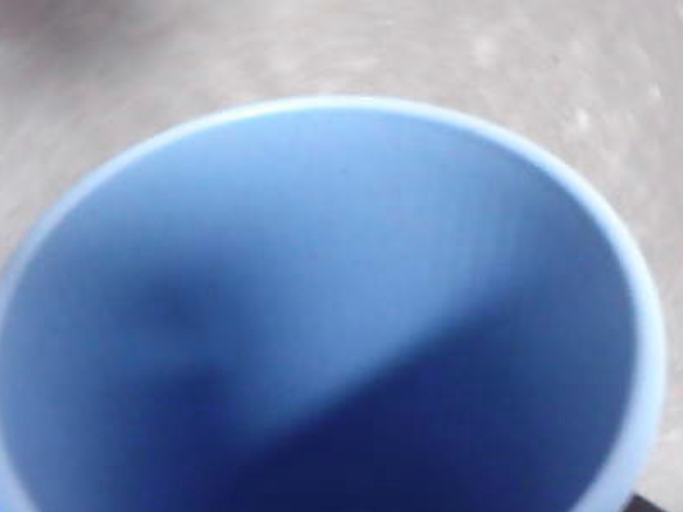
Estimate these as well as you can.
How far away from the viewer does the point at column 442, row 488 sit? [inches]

Close to 5.5 inches.

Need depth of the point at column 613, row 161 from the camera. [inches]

The depth is 17.8 inches.

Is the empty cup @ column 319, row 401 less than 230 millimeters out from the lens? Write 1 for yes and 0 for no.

1

